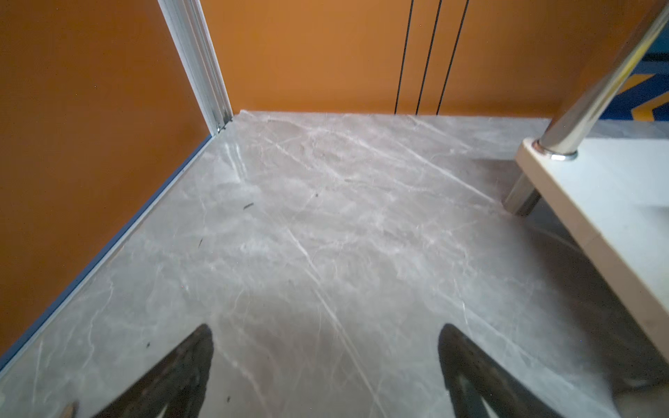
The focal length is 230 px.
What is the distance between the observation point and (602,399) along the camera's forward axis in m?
0.14

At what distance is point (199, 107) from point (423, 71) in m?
0.39

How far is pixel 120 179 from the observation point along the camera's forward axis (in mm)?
294

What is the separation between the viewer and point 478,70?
370 mm

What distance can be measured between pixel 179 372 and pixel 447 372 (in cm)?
9.4

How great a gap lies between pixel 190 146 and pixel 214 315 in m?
0.32

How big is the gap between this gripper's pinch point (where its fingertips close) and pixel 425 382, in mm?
100

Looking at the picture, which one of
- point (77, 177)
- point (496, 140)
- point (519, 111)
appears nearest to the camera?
point (77, 177)

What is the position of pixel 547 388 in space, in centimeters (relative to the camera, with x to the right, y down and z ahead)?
(13.5, 10.5, 14.3)

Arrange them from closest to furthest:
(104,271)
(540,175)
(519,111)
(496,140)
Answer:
(540,175) → (104,271) → (496,140) → (519,111)

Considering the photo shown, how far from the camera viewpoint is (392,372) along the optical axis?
0.15 meters

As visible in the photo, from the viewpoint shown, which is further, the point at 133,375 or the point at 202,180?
the point at 202,180

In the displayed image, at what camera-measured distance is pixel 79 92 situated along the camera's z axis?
250 mm

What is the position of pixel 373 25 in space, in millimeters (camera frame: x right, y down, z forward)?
(71, -252, 352)

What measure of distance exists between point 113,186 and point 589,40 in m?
0.66

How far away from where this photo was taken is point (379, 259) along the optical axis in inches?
8.29

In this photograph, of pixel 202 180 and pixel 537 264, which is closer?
pixel 537 264

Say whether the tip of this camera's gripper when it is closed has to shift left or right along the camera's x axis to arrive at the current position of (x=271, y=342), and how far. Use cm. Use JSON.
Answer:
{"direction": "left", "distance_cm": 3.8}

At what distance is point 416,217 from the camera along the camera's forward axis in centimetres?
24.3

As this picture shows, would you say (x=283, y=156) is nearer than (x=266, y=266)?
No

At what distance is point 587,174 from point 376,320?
0.19 metres

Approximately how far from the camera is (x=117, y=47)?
11.25 inches

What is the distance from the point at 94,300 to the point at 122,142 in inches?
7.38

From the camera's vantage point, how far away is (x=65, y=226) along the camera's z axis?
0.24 metres

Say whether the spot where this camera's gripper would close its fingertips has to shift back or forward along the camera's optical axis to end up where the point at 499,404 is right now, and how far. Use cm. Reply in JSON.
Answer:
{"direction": "back", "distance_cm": 3.0}

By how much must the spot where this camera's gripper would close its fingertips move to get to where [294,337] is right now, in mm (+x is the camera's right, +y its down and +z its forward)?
(-23, 39, 76)

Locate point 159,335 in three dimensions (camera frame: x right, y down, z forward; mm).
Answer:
(-125, 92, 175)
